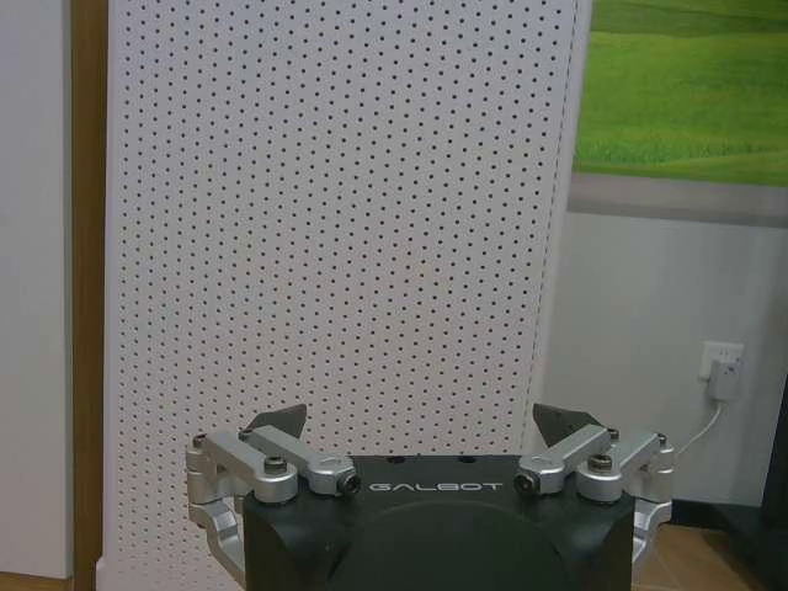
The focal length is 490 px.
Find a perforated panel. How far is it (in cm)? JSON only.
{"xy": [331, 245], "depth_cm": 55.6}
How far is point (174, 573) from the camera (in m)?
0.623
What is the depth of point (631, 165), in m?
1.012
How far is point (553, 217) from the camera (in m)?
0.543
